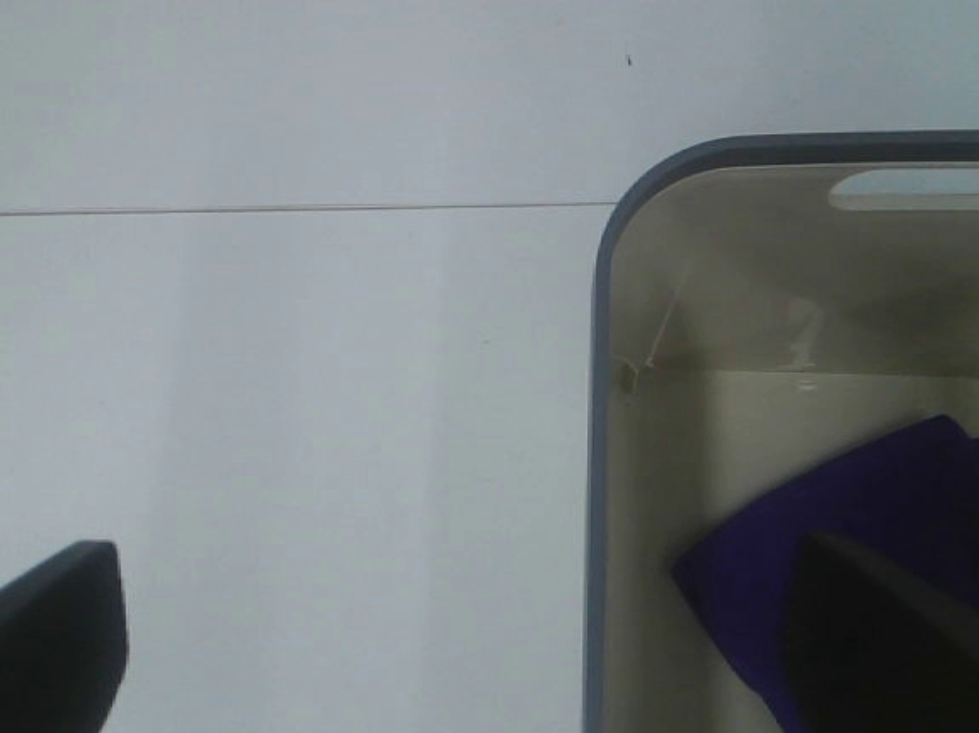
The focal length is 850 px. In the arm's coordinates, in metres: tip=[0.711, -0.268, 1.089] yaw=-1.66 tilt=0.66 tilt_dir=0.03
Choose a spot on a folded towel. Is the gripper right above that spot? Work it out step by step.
Folded towel: at (858, 519)
Spot straight below the gripper: (493, 623)
Offset right in the image ≈ 0.185 m
Offset up in the image ≈ 0.052 m
Image right, in the arm's axes = (cos(yaw), sin(yaw)) = (cos(-1.66), sin(-1.66)) = (-0.089, -0.996)
Image up, in the arm's axes = (-sin(yaw), cos(yaw)) = (0.996, -0.089)
Move = offset right × image right + offset up × image up = 0.185 × (-0.089, -0.996) + 0.052 × (0.996, -0.089) = (0.035, -0.189) m
Target = tip + move = (0.711, -0.268) + (0.035, -0.189) = (0.746, -0.457) m
Distance to move = √(0.035² + (-0.189)²) = 0.192 m
Lined up (within 0.02 m)? 0.192 ≥ 0.02, so no
